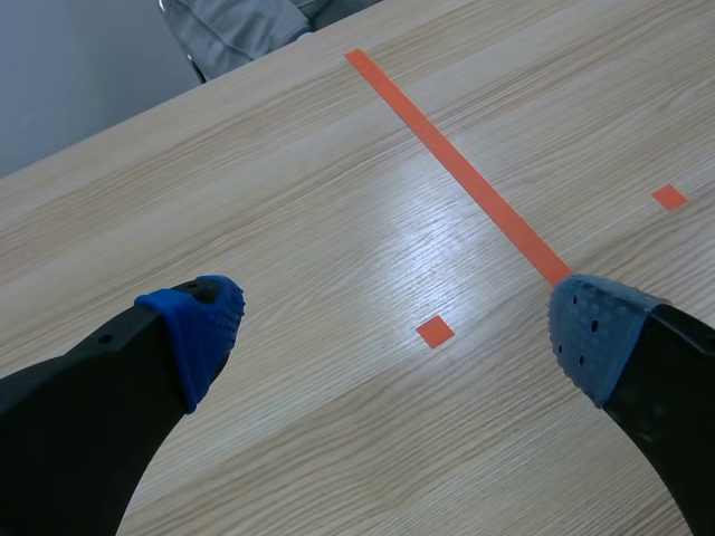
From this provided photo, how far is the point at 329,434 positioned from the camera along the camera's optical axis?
0.295 m

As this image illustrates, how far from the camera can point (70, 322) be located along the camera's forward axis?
0.371m

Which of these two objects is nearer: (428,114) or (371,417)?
(371,417)

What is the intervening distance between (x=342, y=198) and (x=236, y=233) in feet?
0.325

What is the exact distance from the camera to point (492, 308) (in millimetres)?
321

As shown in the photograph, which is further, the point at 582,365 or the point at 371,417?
the point at 371,417

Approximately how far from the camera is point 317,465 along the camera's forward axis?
0.942ft

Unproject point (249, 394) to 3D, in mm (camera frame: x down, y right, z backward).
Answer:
(85, -80, -317)

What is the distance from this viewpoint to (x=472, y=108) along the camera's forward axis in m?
0.420

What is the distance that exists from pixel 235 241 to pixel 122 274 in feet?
0.346

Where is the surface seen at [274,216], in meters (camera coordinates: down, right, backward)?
(-0.054, -0.077, -0.392)

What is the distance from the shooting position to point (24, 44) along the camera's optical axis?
75.2 cm

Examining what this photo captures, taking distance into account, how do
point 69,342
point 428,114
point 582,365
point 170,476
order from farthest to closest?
1. point 428,114
2. point 69,342
3. point 170,476
4. point 582,365

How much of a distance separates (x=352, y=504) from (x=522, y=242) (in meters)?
0.225

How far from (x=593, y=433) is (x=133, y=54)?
3.284 feet

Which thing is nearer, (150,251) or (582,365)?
(582,365)

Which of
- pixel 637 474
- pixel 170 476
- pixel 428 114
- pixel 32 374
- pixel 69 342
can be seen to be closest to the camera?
pixel 32 374

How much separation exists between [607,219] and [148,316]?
0.352 metres

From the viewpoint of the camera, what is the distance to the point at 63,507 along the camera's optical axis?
6.5 cm

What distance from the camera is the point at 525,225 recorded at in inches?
13.77

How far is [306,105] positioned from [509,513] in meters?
0.403

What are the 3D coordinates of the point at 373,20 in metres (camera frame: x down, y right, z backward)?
(-0.300, 0.015, -0.510)

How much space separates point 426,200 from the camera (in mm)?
376
